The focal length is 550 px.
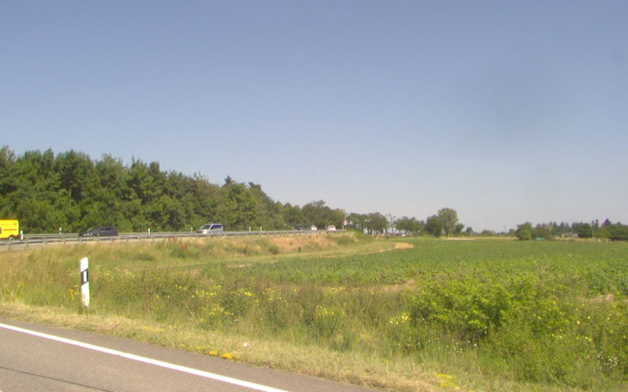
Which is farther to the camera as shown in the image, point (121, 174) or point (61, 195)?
point (121, 174)

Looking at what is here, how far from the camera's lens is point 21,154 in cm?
5832

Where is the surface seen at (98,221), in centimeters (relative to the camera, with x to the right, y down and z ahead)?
(-2491, 281, 6183)

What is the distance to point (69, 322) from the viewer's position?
27.9 feet

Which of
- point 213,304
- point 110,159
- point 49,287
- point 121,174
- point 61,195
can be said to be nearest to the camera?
point 213,304

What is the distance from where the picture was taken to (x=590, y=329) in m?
8.33

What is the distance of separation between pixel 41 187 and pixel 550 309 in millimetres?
60675

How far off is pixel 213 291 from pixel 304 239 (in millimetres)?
66142

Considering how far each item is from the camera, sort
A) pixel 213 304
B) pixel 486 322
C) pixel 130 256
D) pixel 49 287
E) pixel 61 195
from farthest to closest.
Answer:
pixel 61 195
pixel 130 256
pixel 49 287
pixel 213 304
pixel 486 322

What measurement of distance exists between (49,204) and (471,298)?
5635cm

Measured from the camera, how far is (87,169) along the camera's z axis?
218 ft

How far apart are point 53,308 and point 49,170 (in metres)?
58.3

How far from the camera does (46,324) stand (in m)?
8.54

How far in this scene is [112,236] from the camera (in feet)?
148

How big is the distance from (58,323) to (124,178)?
65.4 metres

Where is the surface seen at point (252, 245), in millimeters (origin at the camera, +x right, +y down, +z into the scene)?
(-7282, 5667, 64248)

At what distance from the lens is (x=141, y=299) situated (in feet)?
44.0

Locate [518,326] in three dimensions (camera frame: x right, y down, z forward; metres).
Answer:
(2.82, 1.76, 7.91)

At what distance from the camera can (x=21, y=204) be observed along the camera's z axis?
53.2 meters

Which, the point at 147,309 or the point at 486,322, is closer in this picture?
the point at 486,322

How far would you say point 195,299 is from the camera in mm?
11819

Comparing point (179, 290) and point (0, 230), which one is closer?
point (179, 290)

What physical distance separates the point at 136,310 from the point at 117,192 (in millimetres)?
60036
